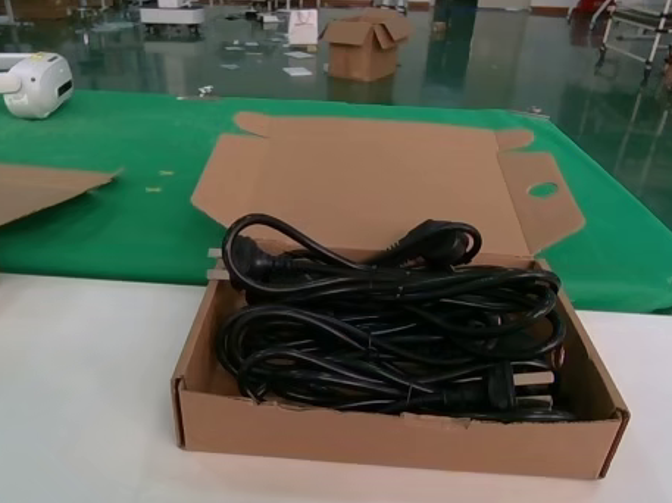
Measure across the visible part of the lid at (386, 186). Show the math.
Physical size ~ 32.0 cm
Opposite edges: (201, 176), (571, 196)
Size in pixels = sqrt((571 - 201)**2 + (196 - 176)**2) = 371 px
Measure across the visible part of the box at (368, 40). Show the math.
Physical size ~ 43.0 cm
Opposite edges: (362, 14), (378, 78)
Size in pixels = sqrt((378 - 362)**2 + (78 - 14)**2) = 66 px
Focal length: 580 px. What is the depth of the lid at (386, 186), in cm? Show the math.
Depth = focal length * physical size / size in pixels = 580 * 32.0 / 371 = 50.0 cm
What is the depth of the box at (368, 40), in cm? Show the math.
Depth = focal length * physical size / size in pixels = 580 * 43.0 / 66 = 377.9 cm
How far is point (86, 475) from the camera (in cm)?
31.6
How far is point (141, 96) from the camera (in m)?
0.95
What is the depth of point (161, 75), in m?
4.06
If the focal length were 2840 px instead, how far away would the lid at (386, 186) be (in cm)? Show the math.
Depth = focal length * physical size / size in pixels = 2840 * 32.0 / 371 = 245.0 cm
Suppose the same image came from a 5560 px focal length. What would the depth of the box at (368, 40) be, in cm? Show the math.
Depth = focal length * physical size / size in pixels = 5560 * 43.0 / 66 = 3622.4 cm
